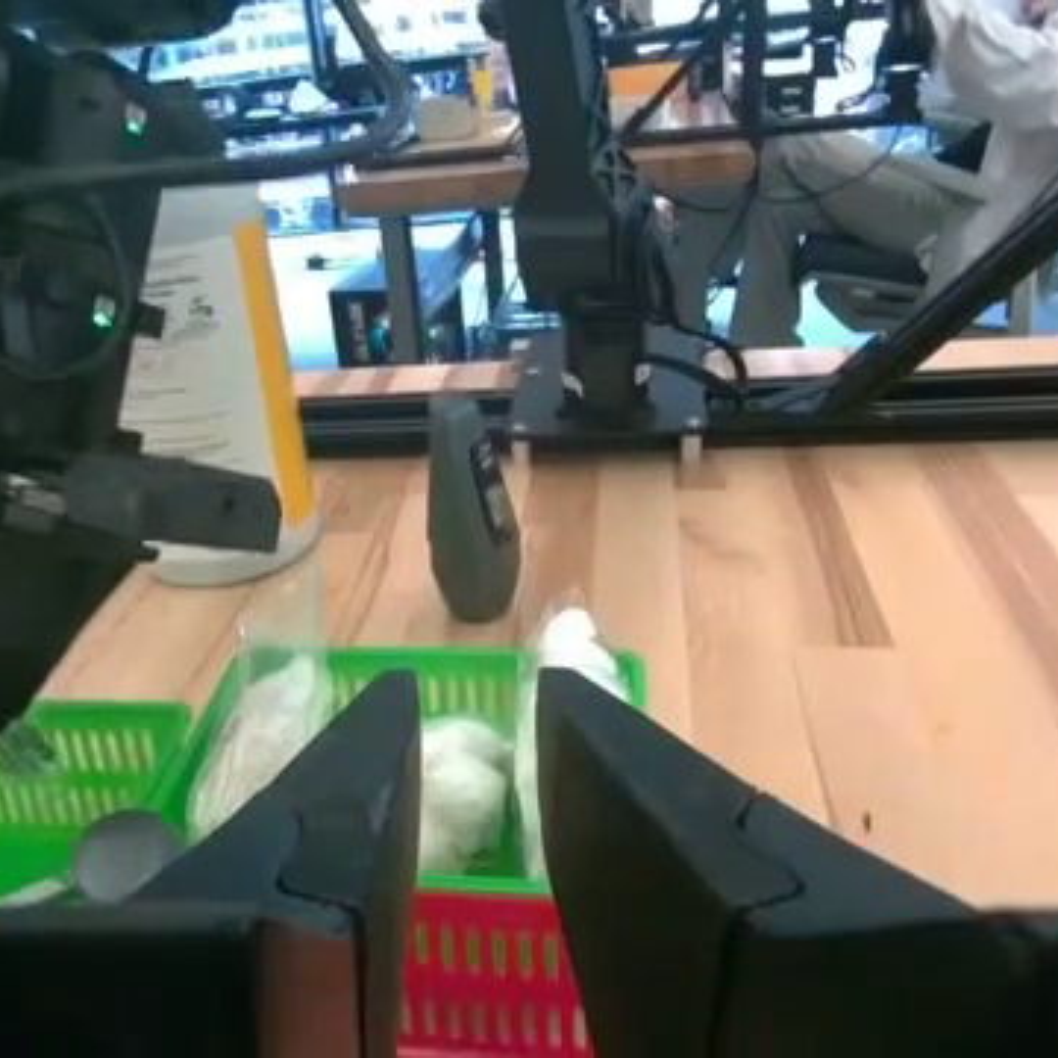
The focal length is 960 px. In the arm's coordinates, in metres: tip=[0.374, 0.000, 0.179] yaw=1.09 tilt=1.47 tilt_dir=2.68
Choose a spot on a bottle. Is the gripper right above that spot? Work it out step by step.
Bottle: at (210, 401)
Where the gripper would land: below the image
Gap right in the image: about -0.121 m
Gap up in the image: about 0.376 m
Image right, in the arm's axes = (cos(yaw), sin(yaw)) = (cos(1.09), sin(1.09)) = (0.462, 0.887)
Image up, in the arm's axes = (-sin(yaw), cos(yaw)) = (-0.887, 0.462)
Move = gap right * image right + gap up * image up = -0.121 * (0.462, 0.887) + 0.376 * (-0.887, 0.462) = (-0.389, 0.066) m
Goal = tip + move = (0.374, 0.000) + (-0.389, 0.066) = (-0.015, 0.066) m
Distance to move = sqrt((-0.389)^2 + 0.066^2) = 0.395 m
Lined up (within 0.02 m)? 0.395 >= 0.02, so no
